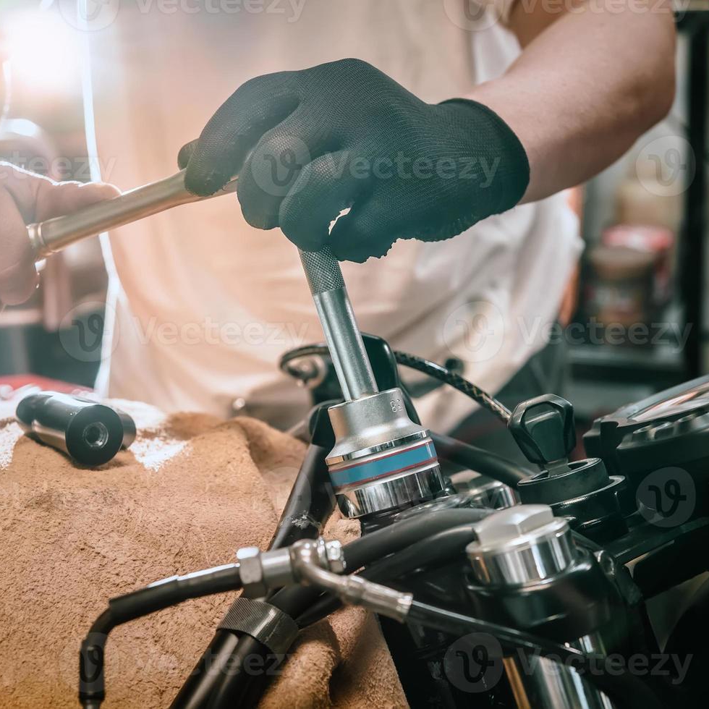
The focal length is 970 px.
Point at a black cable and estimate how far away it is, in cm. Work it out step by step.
Location: (424, 370)
Endpoints: (290, 351), (511, 412)
Apparent span = √((511 − 290)² + (412 − 351)²) = 229 px
Actual span ≈ 13.0 cm
Depth = focal length × actual span / apparent span = 970 × 13.0 / 229 = 55.1 cm
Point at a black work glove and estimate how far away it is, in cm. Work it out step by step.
Location: (355, 158)
Endpoints: (186, 146), (527, 174)
Apparent span = √((527 − 186)² + (174 − 146)²) = 342 px
Actual span ≈ 17.3 cm
Depth = focal length × actual span / apparent span = 970 × 17.3 / 342 = 49.1 cm
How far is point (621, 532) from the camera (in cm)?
44.8
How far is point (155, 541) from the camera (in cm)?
49.4
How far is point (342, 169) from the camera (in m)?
0.470
